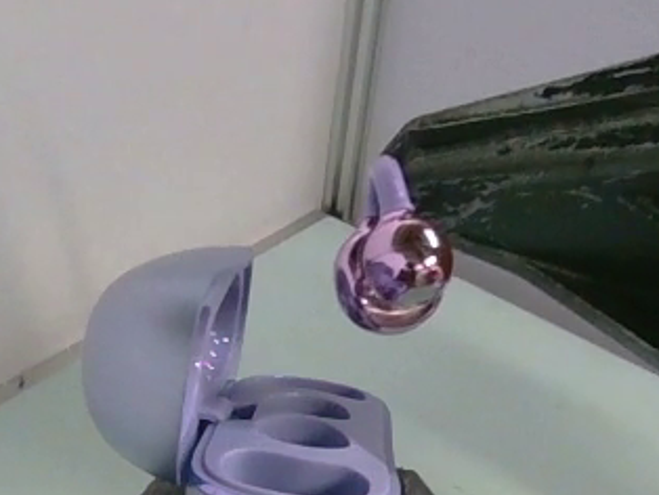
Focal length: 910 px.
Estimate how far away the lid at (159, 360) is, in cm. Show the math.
Actual size ≈ 2.9 cm
Endpoints: (138, 466), (181, 252)
Size in pixels = √((181 - 138)² + (466 - 252)²) = 218 px
Distance from the camera = focal length · actual size / size in pixels = 910 · 2.9 / 218 = 12.1 cm
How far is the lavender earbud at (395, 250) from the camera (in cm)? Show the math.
Actual size ≈ 1.6 cm
Endpoints: (353, 233), (450, 272)
Size in pixels = √((450 - 353)² + (272 - 233)²) = 105 px
Distance from the camera = focal length · actual size / size in pixels = 910 · 1.6 / 105 = 13.9 cm
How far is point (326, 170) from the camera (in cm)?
97.0
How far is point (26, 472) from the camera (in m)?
0.648
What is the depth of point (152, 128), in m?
0.734
